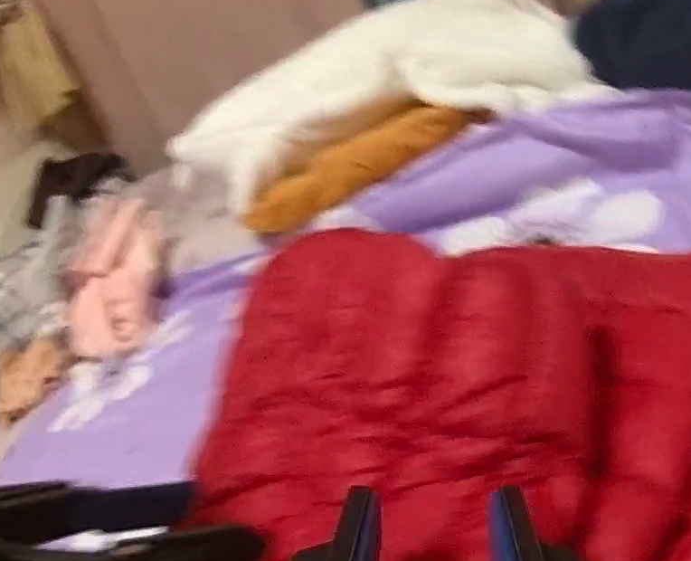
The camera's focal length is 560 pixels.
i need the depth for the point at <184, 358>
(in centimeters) The depth is 67.2 centimeters.
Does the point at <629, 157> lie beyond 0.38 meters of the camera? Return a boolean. True
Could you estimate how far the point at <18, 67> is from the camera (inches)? That's 61.3 inches.
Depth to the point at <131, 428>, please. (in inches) Roughly 22.9 inches from the viewpoint.
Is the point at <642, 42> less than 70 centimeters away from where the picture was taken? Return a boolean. True
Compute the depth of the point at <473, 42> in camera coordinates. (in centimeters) Depth: 62.8 centimeters.
